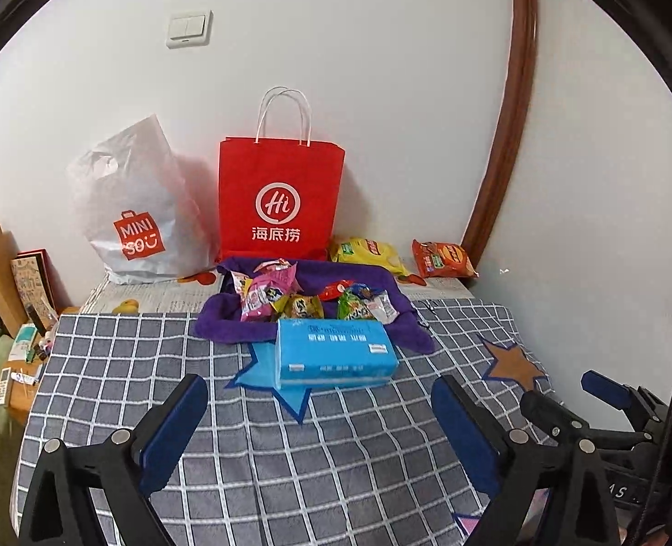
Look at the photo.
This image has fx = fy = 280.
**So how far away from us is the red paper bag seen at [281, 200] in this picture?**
0.514 m

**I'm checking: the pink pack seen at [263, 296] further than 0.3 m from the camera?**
Yep

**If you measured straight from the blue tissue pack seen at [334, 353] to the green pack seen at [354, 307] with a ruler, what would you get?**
0.125 m

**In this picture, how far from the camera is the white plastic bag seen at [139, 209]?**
0.392 m

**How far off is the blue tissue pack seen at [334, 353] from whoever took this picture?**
0.342 m

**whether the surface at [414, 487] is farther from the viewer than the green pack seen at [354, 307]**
Nope

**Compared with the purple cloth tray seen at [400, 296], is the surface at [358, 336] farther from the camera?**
Nope

